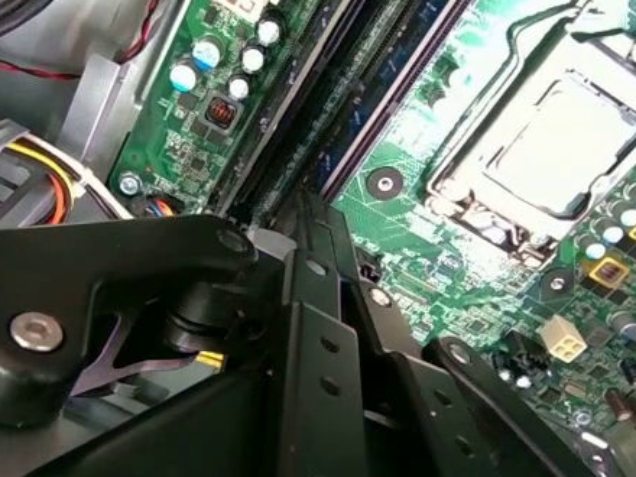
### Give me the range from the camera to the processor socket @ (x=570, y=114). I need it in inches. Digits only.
6.6

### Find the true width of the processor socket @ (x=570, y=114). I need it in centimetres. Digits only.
5.2

